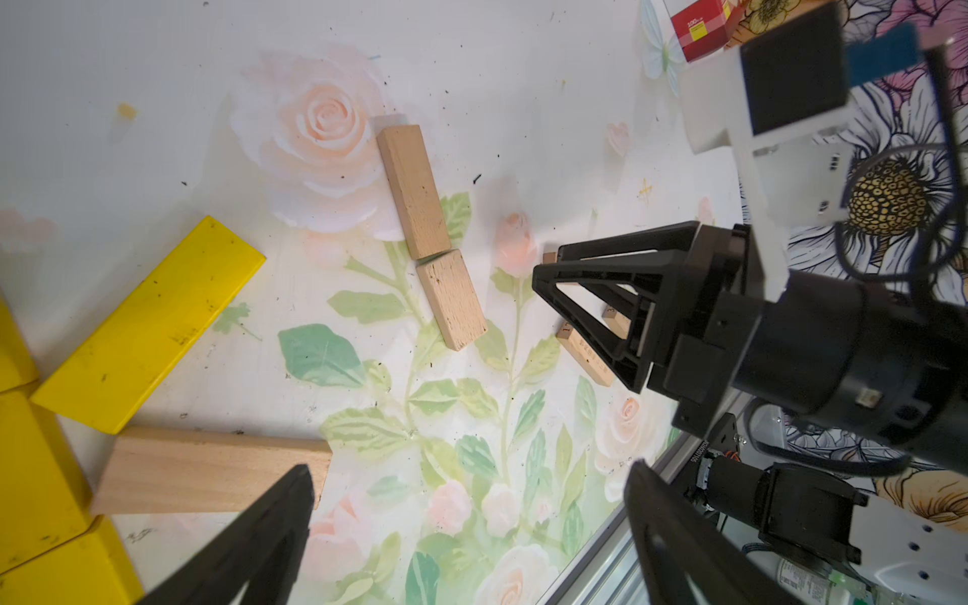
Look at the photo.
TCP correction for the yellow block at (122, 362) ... left by 14.5 centimeters, up by 0.1 centimeters
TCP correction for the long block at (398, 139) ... left by 4.5 centimeters, up by 7.3 centimeters
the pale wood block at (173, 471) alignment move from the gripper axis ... left by 13.2 centimeters, down by 4.6 centimeters
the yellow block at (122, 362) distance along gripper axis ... 5.1 centimeters
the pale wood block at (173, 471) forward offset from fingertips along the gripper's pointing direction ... 3.8 centimeters
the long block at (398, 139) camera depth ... 20.4 centimeters
